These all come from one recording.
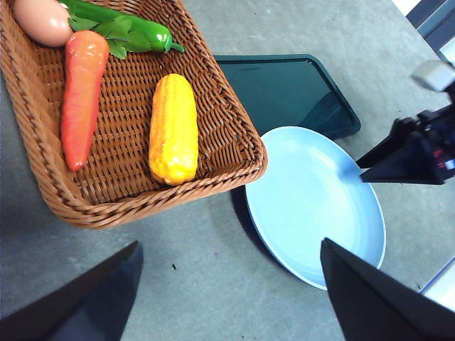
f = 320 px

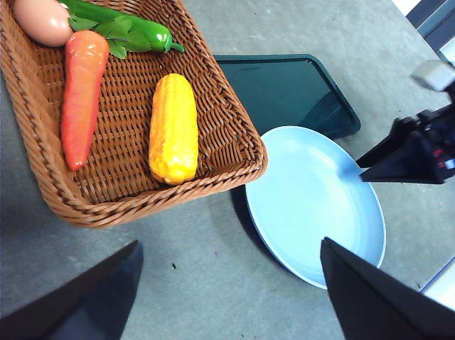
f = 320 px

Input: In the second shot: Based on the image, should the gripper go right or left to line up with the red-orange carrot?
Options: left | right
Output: left
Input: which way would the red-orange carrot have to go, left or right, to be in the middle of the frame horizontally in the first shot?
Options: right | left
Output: right
